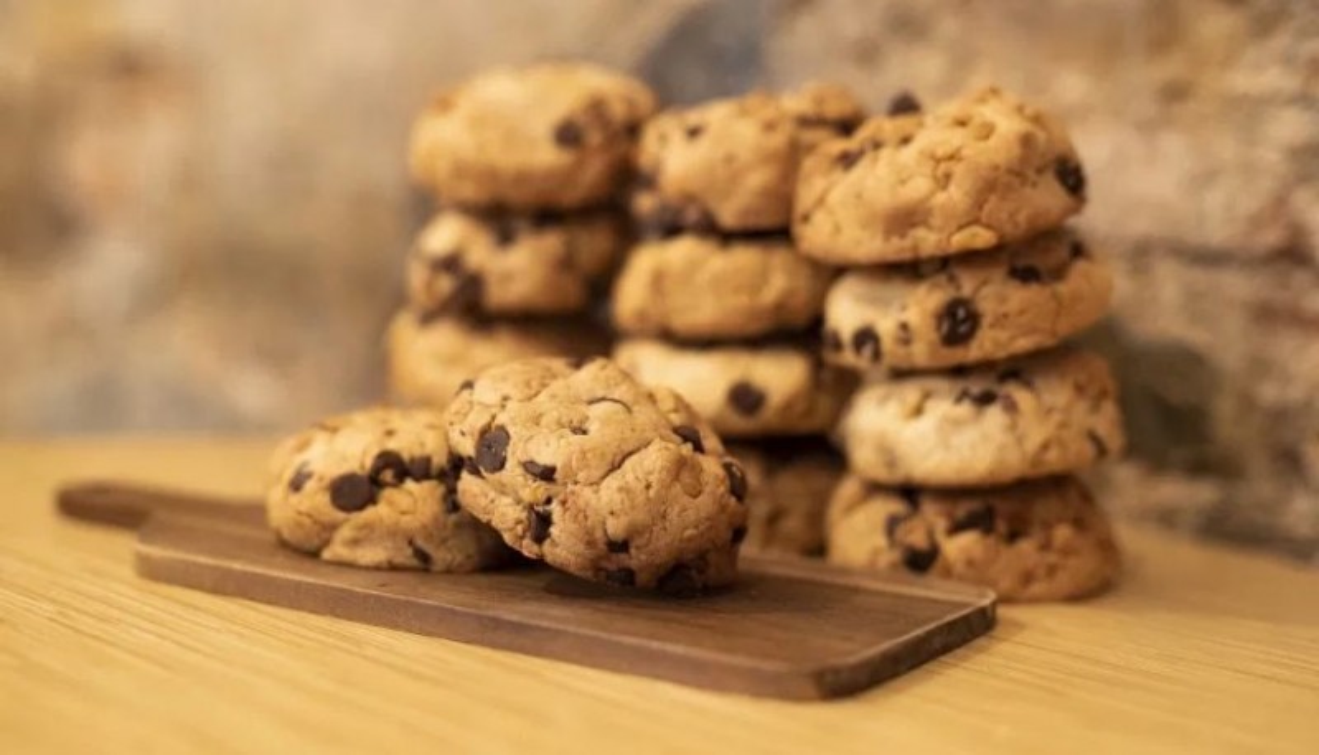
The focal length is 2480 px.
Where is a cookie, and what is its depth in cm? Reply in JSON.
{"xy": [599, 473], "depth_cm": 54.7}
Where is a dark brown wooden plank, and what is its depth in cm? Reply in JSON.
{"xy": [587, 617], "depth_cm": 53.7}
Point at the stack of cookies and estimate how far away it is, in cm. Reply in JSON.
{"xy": [966, 347], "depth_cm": 59.4}
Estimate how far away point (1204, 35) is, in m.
0.681
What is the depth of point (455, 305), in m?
0.700
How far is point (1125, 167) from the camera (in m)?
0.704
